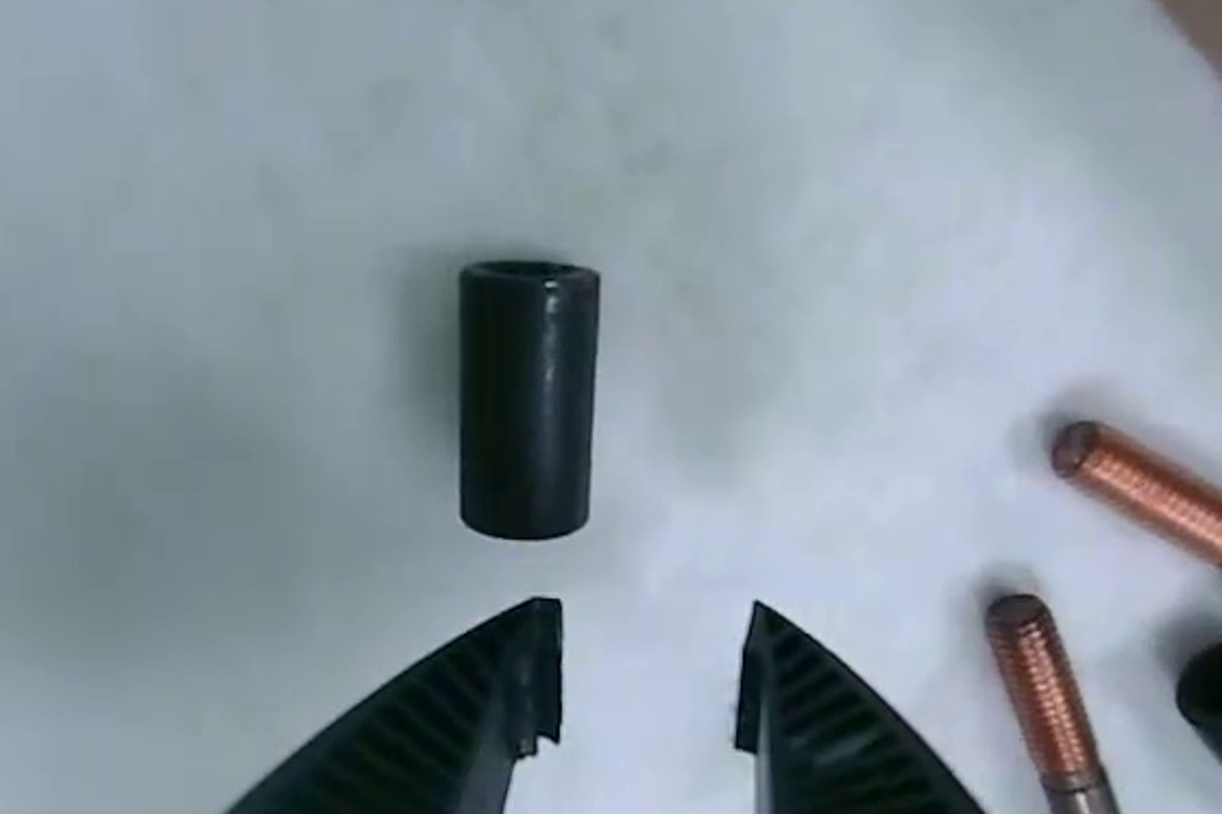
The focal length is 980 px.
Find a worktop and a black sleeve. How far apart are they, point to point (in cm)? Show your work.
Worktop: at (149, 168), depth ≈ 12.7 cm
Black sleeve: at (528, 397), depth ≈ 12.0 cm
Gap in the image plane ≈ 5.8 cm
Depth gap = 12.7 - 12.0 = 0.7 cm
Total distance = √(gap in the image plane² + depth gap²) = √(5.8² + 0.7²) = 5.8 cm
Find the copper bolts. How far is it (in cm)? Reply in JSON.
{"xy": [1051, 701], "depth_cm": 14.3}
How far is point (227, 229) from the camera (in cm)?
13.0
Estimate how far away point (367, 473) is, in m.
0.141
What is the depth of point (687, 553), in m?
0.145
